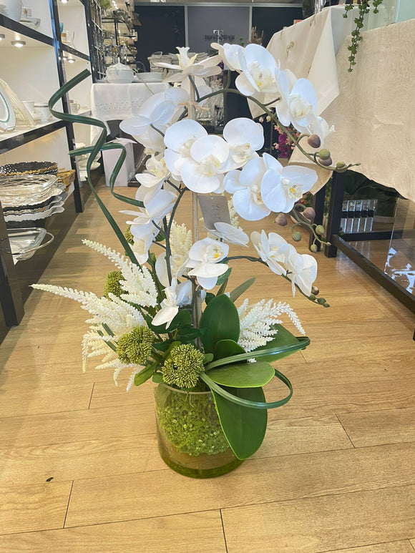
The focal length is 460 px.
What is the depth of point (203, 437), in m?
0.842
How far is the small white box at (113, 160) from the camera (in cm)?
362.3
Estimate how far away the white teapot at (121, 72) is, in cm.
316.8
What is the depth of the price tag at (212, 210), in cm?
68.4
